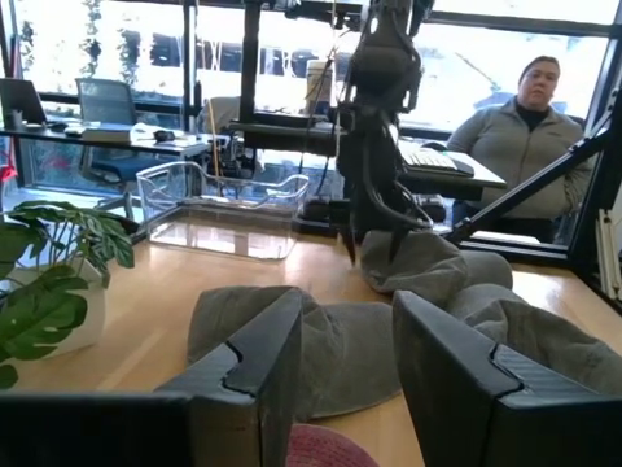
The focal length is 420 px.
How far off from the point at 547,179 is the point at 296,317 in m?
0.737

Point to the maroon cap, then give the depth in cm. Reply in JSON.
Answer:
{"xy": [328, 446], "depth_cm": 26.0}

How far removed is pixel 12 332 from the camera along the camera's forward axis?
31.0cm

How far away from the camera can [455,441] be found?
75 millimetres

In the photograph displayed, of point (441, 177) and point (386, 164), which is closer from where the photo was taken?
point (386, 164)

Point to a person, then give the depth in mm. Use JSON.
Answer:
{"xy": [530, 117], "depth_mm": 1925}

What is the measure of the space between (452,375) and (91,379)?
36.9 centimetres

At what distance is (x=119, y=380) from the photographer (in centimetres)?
35.9

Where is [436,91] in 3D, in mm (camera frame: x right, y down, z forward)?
(925, -1049, 3100)

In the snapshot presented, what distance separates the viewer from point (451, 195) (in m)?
1.114

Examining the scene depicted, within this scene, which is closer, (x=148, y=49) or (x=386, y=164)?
(x=386, y=164)

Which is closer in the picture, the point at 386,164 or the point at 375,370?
the point at 375,370

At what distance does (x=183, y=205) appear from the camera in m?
0.639

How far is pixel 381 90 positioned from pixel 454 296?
0.835 ft

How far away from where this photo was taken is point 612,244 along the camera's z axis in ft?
2.201

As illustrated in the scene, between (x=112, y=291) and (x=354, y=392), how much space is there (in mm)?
326

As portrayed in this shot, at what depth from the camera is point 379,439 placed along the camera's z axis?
1.060 ft

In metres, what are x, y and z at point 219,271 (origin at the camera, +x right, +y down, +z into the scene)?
(-0.129, 0.054, 0.596)

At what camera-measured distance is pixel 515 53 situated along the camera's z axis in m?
2.987
